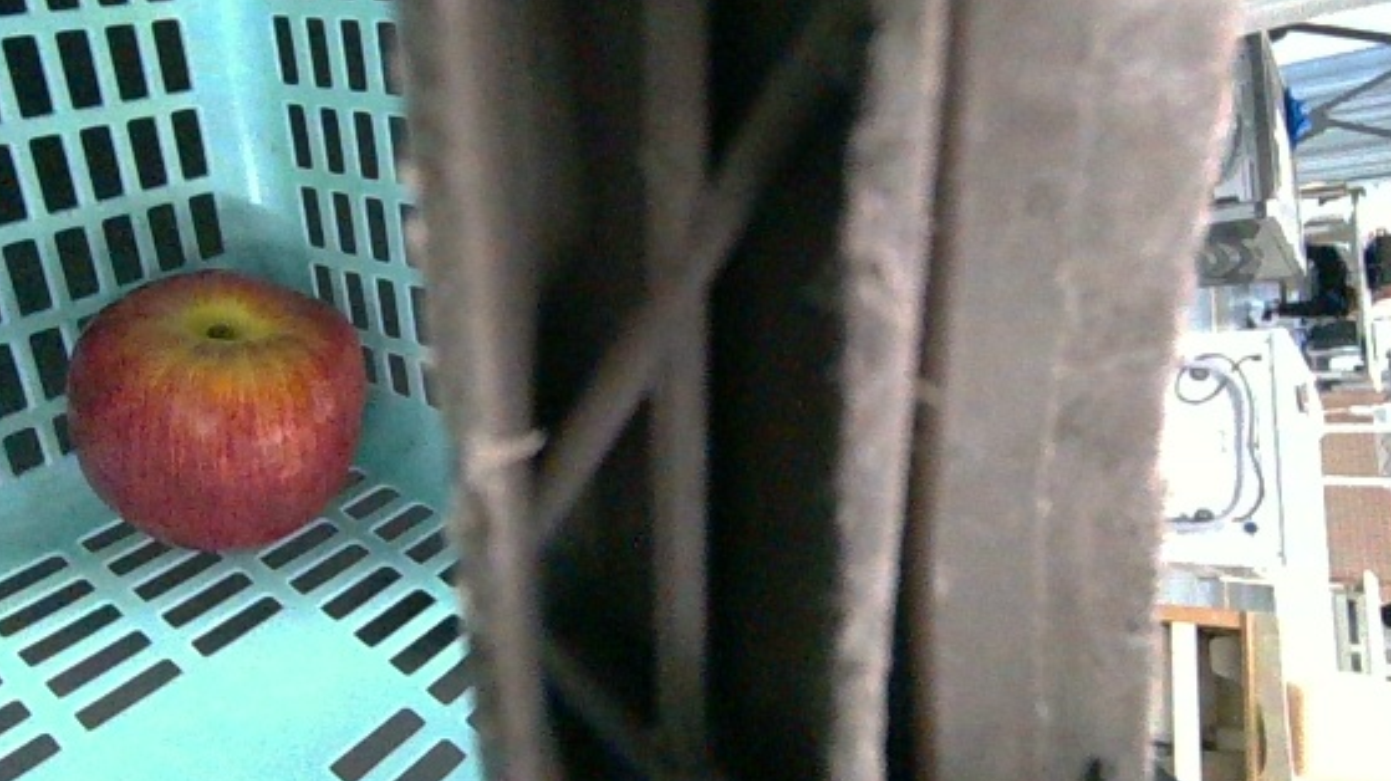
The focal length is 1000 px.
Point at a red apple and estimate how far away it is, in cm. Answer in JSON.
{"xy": [215, 406], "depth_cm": 25.5}
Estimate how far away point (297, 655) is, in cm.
25.4
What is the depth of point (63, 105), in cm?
26.5
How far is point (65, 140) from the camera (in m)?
0.268
